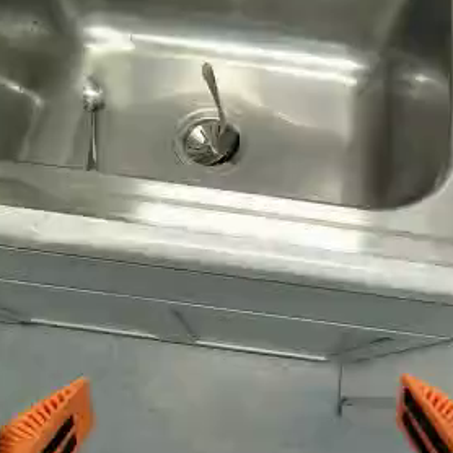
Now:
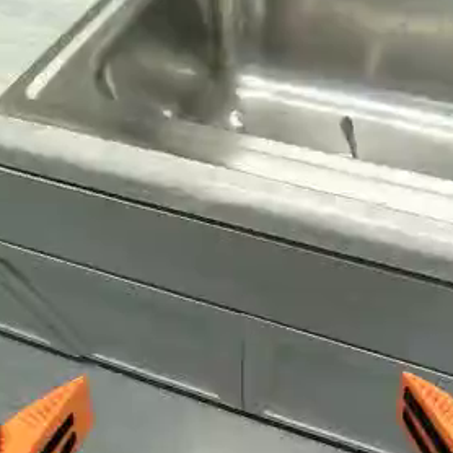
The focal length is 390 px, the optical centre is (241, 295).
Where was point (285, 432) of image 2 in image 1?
[224, 352]
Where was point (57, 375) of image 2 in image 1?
[5, 339]
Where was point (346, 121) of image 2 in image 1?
[207, 69]
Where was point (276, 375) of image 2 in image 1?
[189, 321]
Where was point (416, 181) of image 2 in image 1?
[211, 199]
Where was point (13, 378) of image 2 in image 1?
out of view
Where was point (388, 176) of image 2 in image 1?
[188, 197]
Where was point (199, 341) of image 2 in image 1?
[111, 307]
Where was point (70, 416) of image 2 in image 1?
on the gripper
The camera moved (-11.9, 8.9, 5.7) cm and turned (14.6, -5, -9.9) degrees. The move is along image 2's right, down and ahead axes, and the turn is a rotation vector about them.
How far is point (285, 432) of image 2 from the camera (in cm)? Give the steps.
Same point in image 1: (224, 352)
Lens distortion: small
Corrected for the turn = (224, 352) rotated by (-14.6, 5, 9.9) degrees = (239, 458)
Shift in x = 239 - 285 = -46 px
Pixels from centre = 239 - 241 = -2 px
Depth = (focal length * move right - pixels from centre * move ahead) / shift = (390 * (-11.9) - (-2) * 5.7) / (-46) = (-4641 - (-11.4)) / (-46) = -4629.6 / (-46) = 100.6 cm
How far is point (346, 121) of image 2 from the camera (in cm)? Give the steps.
Same point in image 1: (207, 69)
Lens distortion: small
Corrected for the turn = (207, 69) rotated by (-14.6, 5, 9.9) degrees = (270, 187)
Shift in x = 270 - 346 = -76 px
Pixels from centre = 270 - 241 = 29 px
Depth = (focal length * move right - pixels from centre * move ahead) / shift = (390 * (-11.9) - 29 * 5.7) / (-76) = (-4641 - 165.3) / (-76) = -4806.3 / (-76) = 63.2 cm
